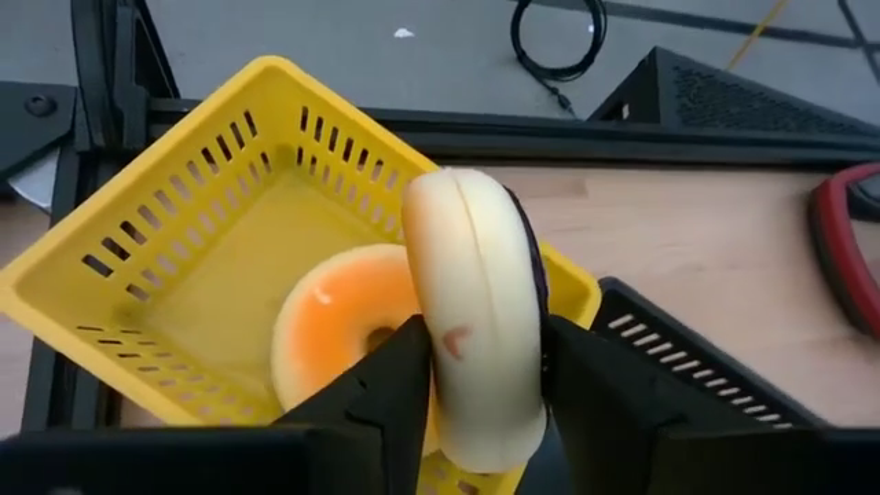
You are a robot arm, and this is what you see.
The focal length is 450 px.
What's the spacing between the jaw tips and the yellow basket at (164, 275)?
Around 13.5cm to the yellow basket at (164, 275).
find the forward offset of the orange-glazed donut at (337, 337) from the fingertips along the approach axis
It's 4.8cm.
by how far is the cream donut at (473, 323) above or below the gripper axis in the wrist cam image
Approximately 1.1cm up.
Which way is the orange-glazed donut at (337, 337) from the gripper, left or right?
Left, that's it.
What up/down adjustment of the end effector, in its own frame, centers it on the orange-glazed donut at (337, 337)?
About 3.1cm down.
